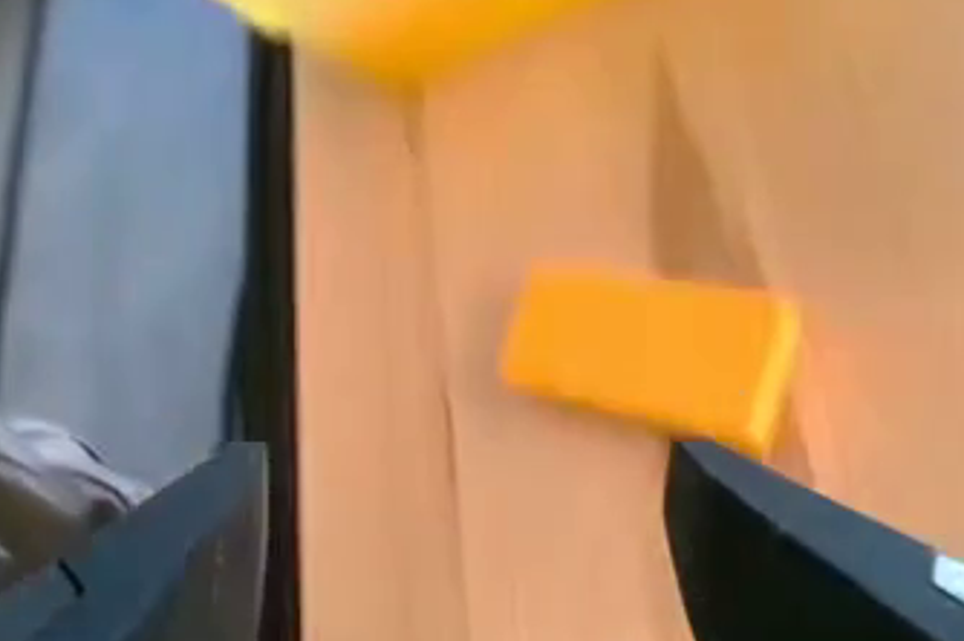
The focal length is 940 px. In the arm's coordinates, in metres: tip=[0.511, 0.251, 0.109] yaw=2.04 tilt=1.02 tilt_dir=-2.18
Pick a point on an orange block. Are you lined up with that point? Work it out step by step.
Orange block: pixel (647, 347)
Spot straight below the gripper: (770, 613)
Error right in the picture ≈ -0.011 m
Error up in the picture ≈ 0.055 m
Picture right, in the arm's axes = (cos(yaw), sin(yaw)) = (cos(2.04), sin(2.04)) = (-0.452, 0.892)
Picture up, in the arm's axes = (-sin(yaw), cos(yaw)) = (-0.892, -0.452)
Move = error right × picture right + error up × picture up = -0.011 × (-0.452, 0.892) + 0.055 × (-0.892, -0.452) = (-0.044, -0.035) m
Goal = tip + move = (0.511, 0.251) + (-0.044, -0.035) = (0.467, 0.216) m
Length of the move = √((-0.044)² + (-0.035)²) = 0.056 m
Lined up (within 0.02 m)? 0.056 ≥ 0.02, so no
